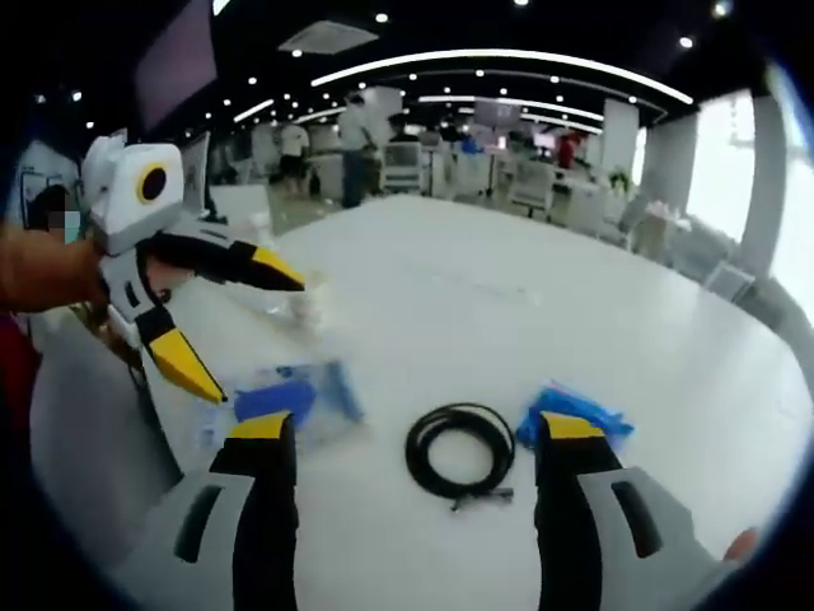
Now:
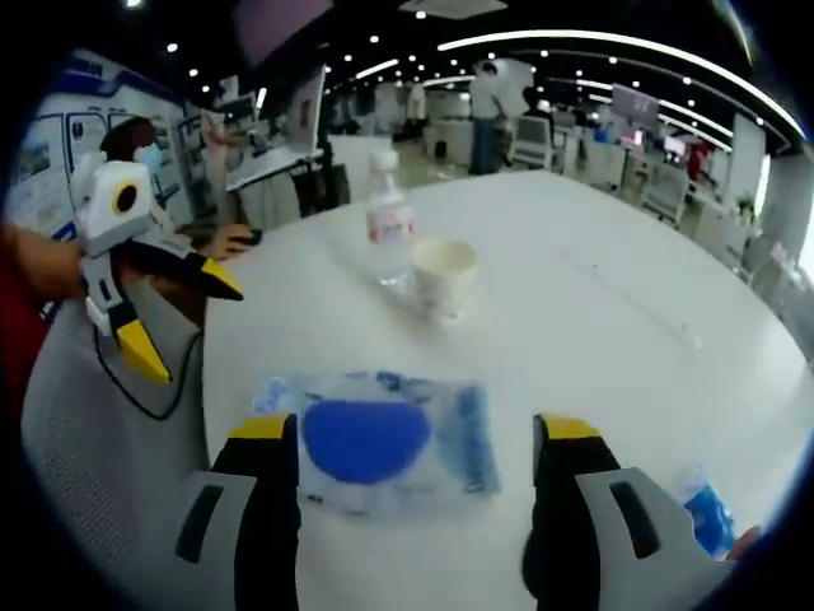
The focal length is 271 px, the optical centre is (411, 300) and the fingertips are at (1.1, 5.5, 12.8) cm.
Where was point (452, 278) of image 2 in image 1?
[312, 295]
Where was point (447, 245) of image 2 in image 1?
[309, 273]
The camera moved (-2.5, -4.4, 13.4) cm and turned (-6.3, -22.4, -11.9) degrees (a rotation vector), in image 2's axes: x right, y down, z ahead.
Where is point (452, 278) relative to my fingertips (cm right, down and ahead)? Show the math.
In image 1: (312, 295)
Lens distortion: too large to triangulate
Depth by eye ≈ 25.2 cm
Right of the camera = (x − centre x) × depth / focal length = (452 − 411) × 25.2 / 271 = 3.8 cm
Down from the camera = (y − centre y) × depth / focal length = (278 − 300) × 25.2 / 271 = -2.0 cm
From the fingertips = (right, down, depth) − fingertips = (3.8, -2.0, 25.2) − (1.1, 5.5, 12.8) = (2.7, -7.5, 12.4) cm
Between the fingers? no
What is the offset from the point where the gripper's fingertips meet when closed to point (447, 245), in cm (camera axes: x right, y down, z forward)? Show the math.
In image 1: (309, 273)
Lens distortion: too large to triangulate
Depth by eye ≈ 29.5 cm
Right of the camera ≈ 3.9 cm
Down from the camera ≈ -6.2 cm
From the fingertips = (right, down, depth) − fingertips = (3.9, -6.2, 29.5) − (1.1, 5.5, 12.8) = (2.8, -11.7, 16.7) cm
Between the fingers? no
